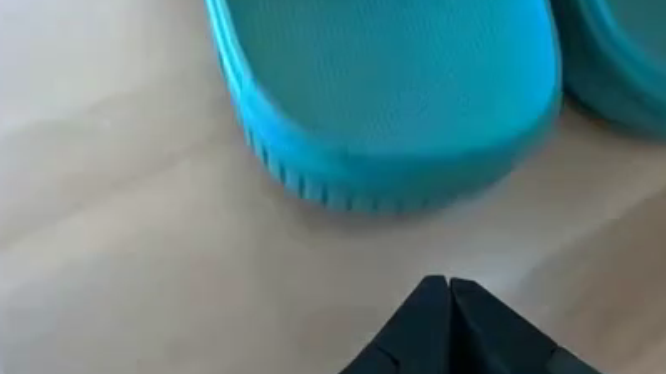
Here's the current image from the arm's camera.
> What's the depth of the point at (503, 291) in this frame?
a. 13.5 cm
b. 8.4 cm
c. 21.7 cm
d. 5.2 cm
a. 13.5 cm
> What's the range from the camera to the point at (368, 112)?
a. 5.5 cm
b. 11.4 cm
b. 11.4 cm
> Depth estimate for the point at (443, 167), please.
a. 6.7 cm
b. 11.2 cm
b. 11.2 cm
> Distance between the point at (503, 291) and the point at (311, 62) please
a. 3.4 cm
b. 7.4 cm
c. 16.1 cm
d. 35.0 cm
b. 7.4 cm
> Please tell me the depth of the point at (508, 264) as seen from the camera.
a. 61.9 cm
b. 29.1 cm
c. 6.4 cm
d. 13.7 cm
d. 13.7 cm
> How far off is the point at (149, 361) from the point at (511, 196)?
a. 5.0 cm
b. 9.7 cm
b. 9.7 cm
